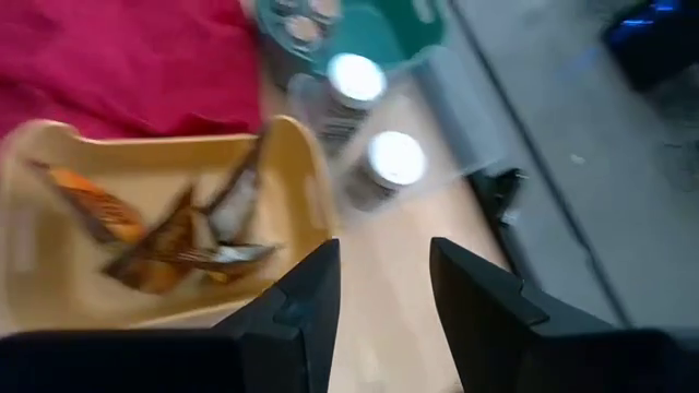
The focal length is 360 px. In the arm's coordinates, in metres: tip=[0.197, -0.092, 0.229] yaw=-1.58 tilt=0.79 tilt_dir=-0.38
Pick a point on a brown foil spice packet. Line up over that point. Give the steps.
Brown foil spice packet: pixel (110, 218)
Where the gripper would land: (272, 306)
Error right in the picture: about -0.118 m
Error up in the picture: about 0.046 m
Picture right, in the arm's axes = (cos(yaw), sin(yaw)) = (cos(-1.58), sin(-1.58)) = (-0.009, -1.000)
Picture up, in the arm's axes = (-sin(yaw), cos(yaw)) = (1.000, -0.009)
Move = error right * picture right + error up * picture up = -0.118 * (-0.009, -1.000) + 0.046 * (1.000, -0.009) = (0.047, 0.118) m
Target = tip + move = (0.197, -0.092) + (0.047, 0.118) = (0.244, 0.026) m
Length of the move = sqrt(0.047^2 + 0.118^2) = 0.127 m
Already lined up (within 0.02 m)? 0.127 >= 0.02, so no
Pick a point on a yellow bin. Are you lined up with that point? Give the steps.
Yellow bin: pixel (59, 296)
Where the gripper would land: (272, 306)
Error right in the picture: about -0.154 m
Error up in the picture: about 0.002 m
Picture right, in the arm's axes = (cos(yaw), sin(yaw)) = (cos(-1.58), sin(-1.58)) = (-0.009, -1.000)
Picture up, in the arm's axes = (-sin(yaw), cos(yaw)) = (1.000, -0.009)
Move = error right * picture right + error up * picture up = -0.154 * (-0.009, -1.000) + 0.002 * (1.000, -0.009) = (0.003, 0.154) m
Target = tip + move = (0.197, -0.092) + (0.003, 0.154) = (0.200, 0.062) m
Length of the move = sqrt(0.003^2 + 0.154^2) = 0.154 m
Lined up (within 0.02 m)? 0.154 >= 0.02, so no
